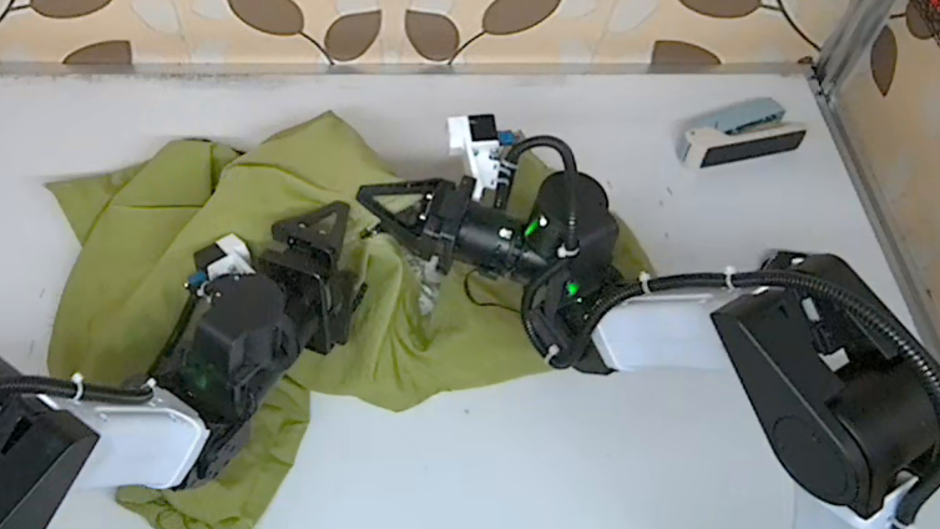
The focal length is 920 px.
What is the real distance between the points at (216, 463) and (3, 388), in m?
0.23
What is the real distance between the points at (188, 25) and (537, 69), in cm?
47.1
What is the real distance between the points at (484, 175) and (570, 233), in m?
0.13
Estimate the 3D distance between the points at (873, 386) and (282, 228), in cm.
46.2
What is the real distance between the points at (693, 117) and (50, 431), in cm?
93.5
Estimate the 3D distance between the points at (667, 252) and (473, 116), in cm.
34.9
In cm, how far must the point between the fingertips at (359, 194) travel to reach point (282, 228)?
8.9
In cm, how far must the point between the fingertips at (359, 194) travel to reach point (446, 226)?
10.7
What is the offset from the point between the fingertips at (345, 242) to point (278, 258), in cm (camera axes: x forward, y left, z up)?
-9.0, 6.0, -0.6
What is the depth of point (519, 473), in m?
0.91
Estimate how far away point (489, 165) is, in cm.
86.0
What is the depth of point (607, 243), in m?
0.74
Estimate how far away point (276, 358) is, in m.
0.72
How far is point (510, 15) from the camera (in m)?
1.20
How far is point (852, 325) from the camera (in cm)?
54.9
